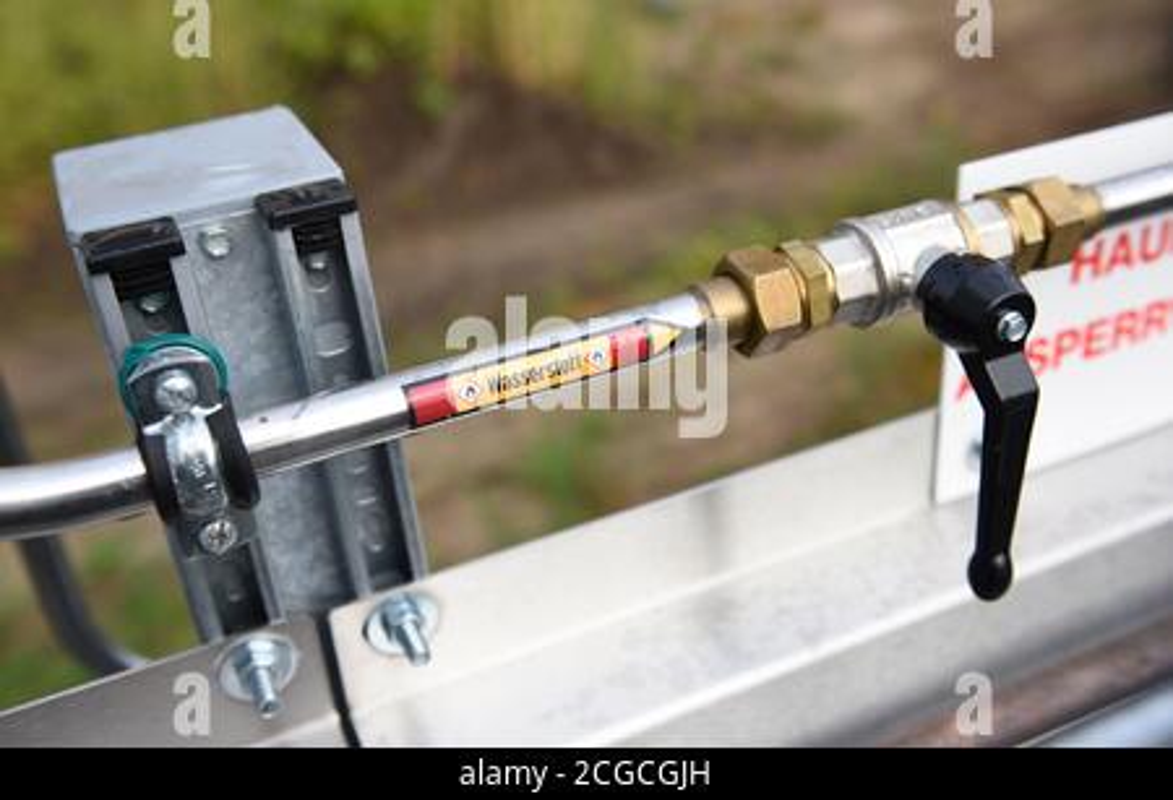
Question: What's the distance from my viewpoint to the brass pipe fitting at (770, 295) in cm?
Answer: 60.7 centimeters

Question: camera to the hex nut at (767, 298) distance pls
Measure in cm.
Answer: 60.6 centimeters

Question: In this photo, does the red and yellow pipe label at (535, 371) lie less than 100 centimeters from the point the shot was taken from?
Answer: yep

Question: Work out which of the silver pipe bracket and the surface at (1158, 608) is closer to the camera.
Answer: the silver pipe bracket

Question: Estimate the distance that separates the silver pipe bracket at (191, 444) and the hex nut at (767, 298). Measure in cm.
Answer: 18.8 centimeters

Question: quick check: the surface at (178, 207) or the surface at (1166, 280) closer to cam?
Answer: the surface at (178, 207)

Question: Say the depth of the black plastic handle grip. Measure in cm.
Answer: 59.0 centimeters

